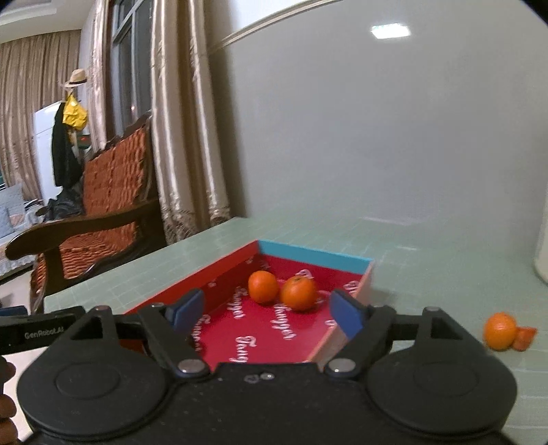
### Could you check which is nearer to the camera, pixel <223, 157> or the red box near <219, 279>?
A. pixel <223, 157>
B. the red box near <219, 279>
B

### Please give distance of the red box near <219, 279> from the table near <411, 240>.
A. 0.379 metres
B. 0.266 metres
A

### Between pixel <236, 102> and the table near <411, 240>, which is at greater depth?
A. the table near <411, 240>
B. pixel <236, 102>
B

### What depth does the camera see pixel <174, 55> at?
A. 0.574 metres
B. 0.973 metres
A

### how far away is pixel <464, 115> from pixel <223, 157>
A. 0.154 metres
B. 0.250 metres
C. 0.405 metres
D. 0.655 metres
D

